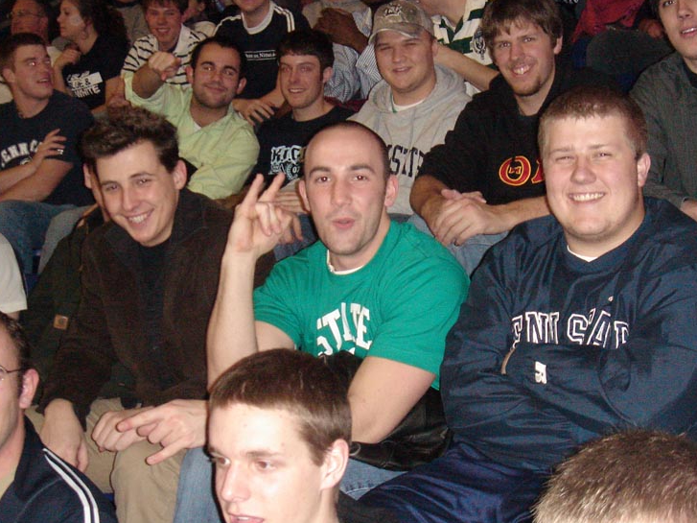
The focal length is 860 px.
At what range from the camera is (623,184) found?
2247mm

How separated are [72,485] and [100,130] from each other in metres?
1.40

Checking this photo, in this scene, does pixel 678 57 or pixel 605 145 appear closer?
pixel 605 145

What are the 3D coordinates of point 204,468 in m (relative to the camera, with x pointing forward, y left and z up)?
(2.29, 0.39, -0.56)

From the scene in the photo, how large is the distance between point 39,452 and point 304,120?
2872mm

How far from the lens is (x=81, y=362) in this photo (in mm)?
3125

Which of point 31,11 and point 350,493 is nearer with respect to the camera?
point 350,493

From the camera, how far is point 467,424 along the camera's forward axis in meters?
2.22

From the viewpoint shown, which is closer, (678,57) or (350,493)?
(350,493)

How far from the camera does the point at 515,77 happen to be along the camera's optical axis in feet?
11.0

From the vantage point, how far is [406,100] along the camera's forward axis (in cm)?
404

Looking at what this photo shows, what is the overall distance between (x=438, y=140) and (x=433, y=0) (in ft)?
3.90

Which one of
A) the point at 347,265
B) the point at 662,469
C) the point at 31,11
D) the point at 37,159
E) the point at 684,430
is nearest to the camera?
the point at 662,469

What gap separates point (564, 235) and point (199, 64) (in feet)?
10.5

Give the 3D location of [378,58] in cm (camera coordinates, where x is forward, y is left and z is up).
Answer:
(400, -14, 94)

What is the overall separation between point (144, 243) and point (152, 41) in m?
3.72

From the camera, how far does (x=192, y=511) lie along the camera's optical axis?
89.9 inches

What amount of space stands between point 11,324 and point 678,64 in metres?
2.52

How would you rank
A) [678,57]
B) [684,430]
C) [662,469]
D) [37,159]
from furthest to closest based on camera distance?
[37,159] > [678,57] > [684,430] > [662,469]

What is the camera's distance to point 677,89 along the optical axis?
3198mm

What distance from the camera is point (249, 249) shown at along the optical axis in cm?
252

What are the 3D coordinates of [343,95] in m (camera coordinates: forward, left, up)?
(5.39, 0.03, 1.04)

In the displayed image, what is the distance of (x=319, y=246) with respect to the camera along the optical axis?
2.82 metres
